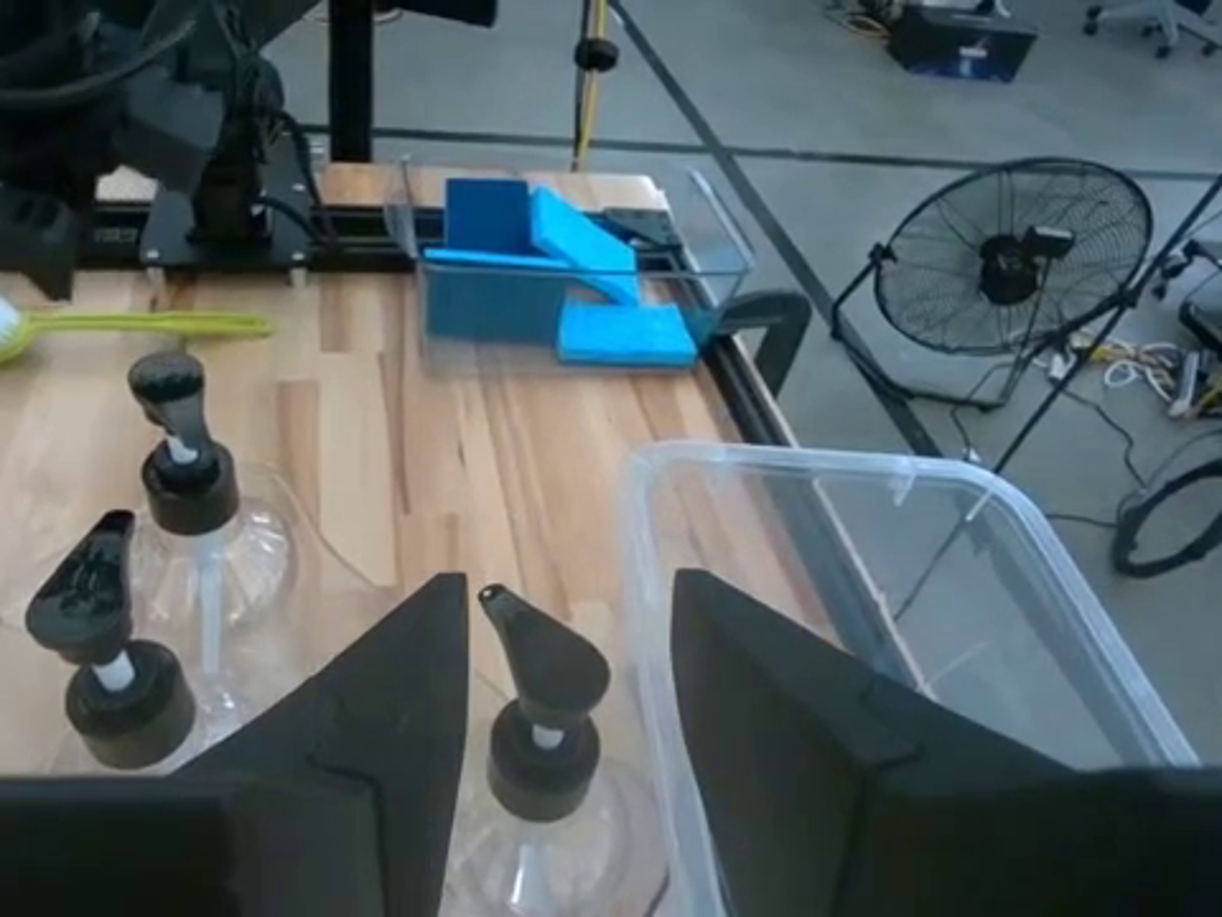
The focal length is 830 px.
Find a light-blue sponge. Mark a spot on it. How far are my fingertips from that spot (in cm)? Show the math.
Where the fingertips would meet: pixel (579, 604), depth ~ 10.9 cm
Light-blue sponge: pixel (617, 334), depth ~ 62.4 cm
Ahead = object depth - fingertip depth = 62.4 - 10.9 = 51.5 cm
Right of the fingertips ~ 7.8 cm
Down from the fingertips ~ -11.6 cm
Straight-line distance = sqrt(ahead**2 + right**2 + down**2) = sqrt(51.5**2 + 7.8**2 + (-11.6)**2) = 53.4 cm
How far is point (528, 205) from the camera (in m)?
0.626
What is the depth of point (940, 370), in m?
2.124
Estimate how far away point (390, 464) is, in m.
0.530
